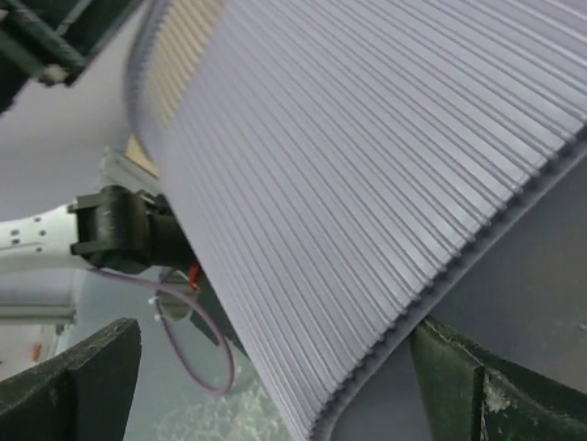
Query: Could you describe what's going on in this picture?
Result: A large grey ribbed surface slants across the view, with dark gripper fingers at the bottom corners and a white and black jointed arm with a purplish cable on the left.
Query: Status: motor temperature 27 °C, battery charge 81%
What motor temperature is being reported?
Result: 27 °C
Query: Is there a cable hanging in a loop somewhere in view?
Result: Yes, a thin purplish cable hangs in a loop on the left.
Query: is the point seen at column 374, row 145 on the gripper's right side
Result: Yes.
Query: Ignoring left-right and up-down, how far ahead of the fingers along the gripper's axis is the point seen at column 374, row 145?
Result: Approximately 4.3 centimetres.
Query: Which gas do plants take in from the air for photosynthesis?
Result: Carbon dioxide
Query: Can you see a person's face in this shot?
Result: No, there is no face in view.
